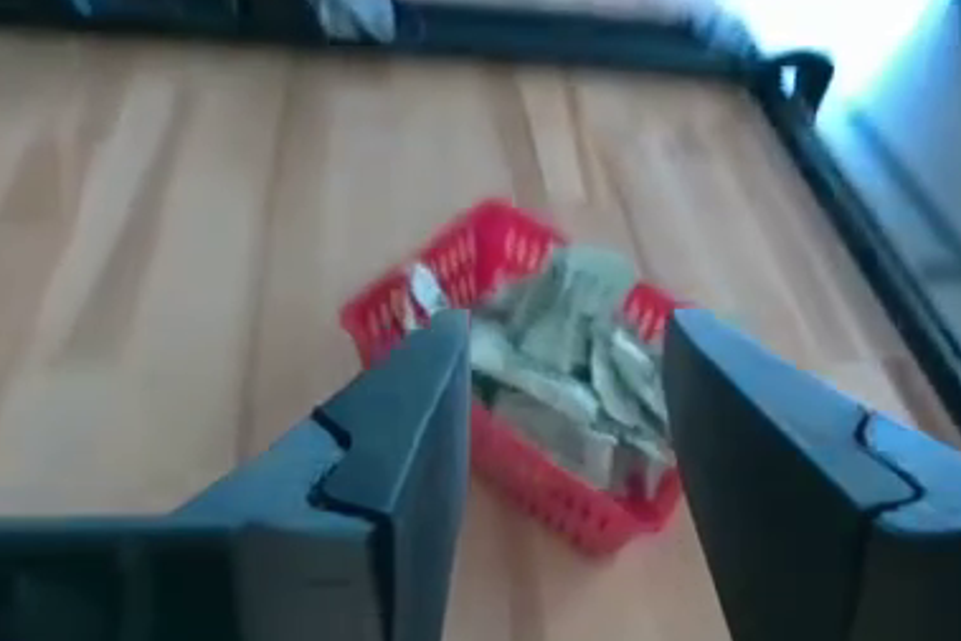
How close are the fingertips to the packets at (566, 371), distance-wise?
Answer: Estimated at 23.4 centimeters.
